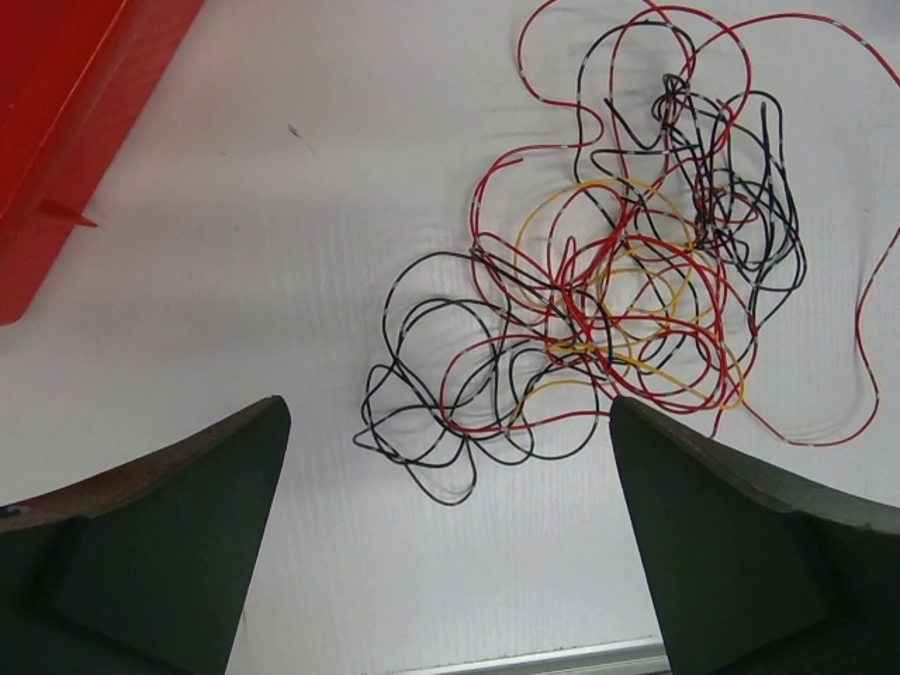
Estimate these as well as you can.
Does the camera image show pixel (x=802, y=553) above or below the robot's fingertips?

below

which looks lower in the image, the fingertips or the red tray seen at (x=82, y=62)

the fingertips

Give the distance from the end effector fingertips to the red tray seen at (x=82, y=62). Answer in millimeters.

approx. 154 mm

